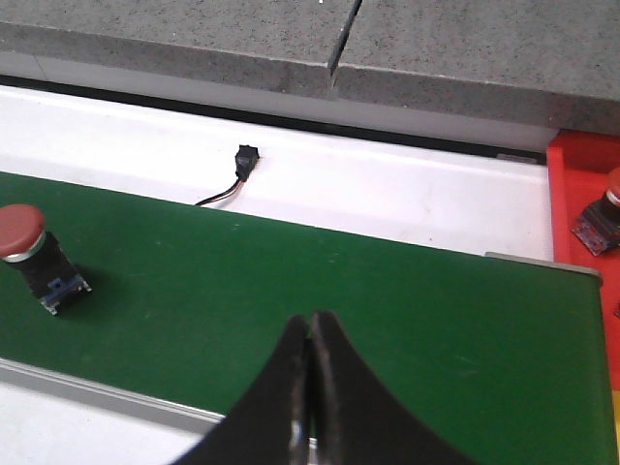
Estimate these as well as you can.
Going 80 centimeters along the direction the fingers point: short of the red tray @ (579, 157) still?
No.
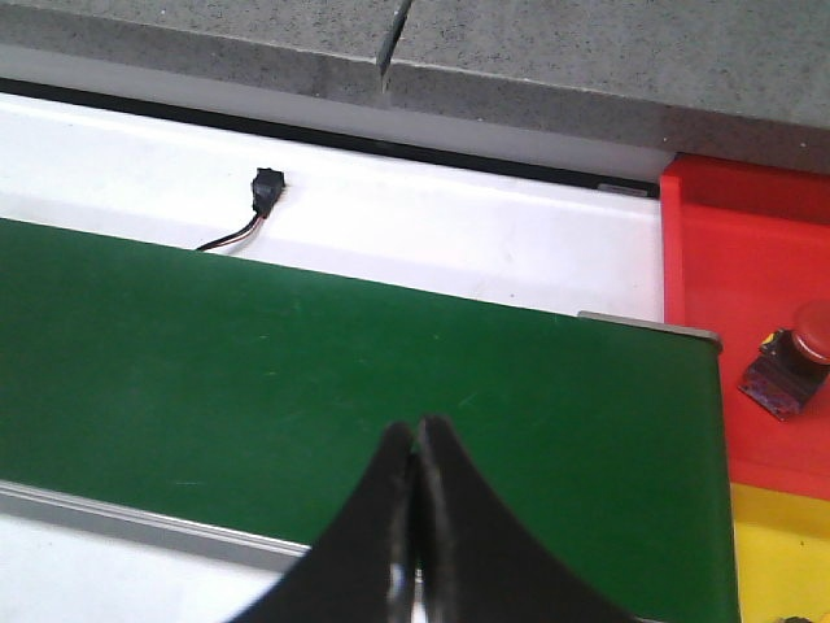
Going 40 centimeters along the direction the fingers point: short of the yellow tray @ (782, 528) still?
No.
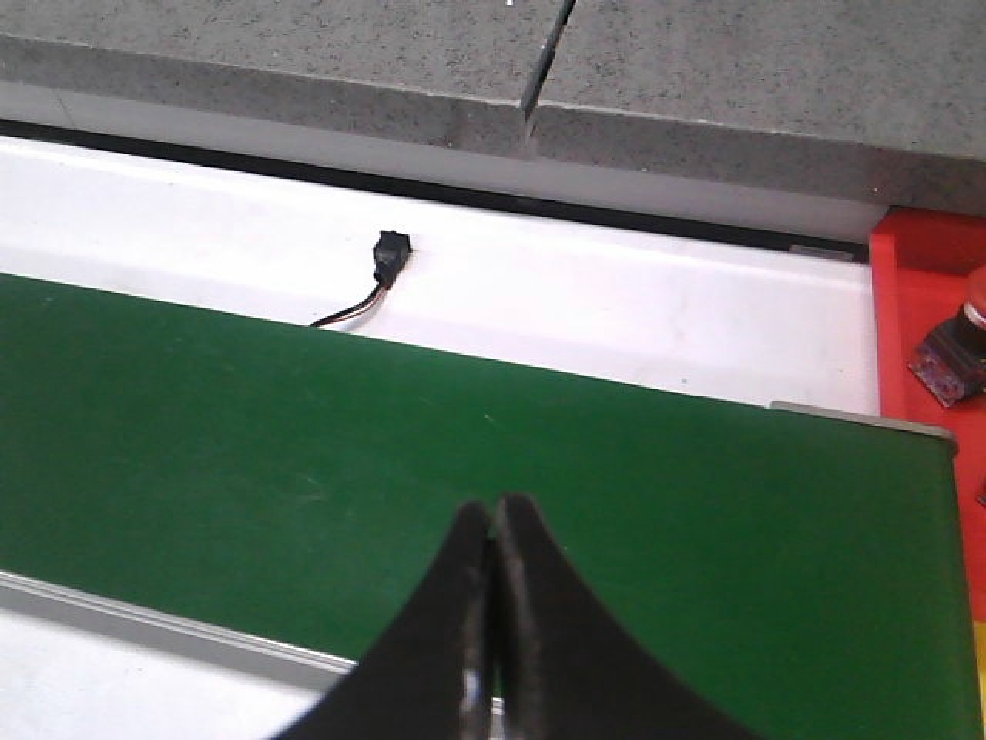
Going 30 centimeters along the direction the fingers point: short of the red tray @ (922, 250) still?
Yes.
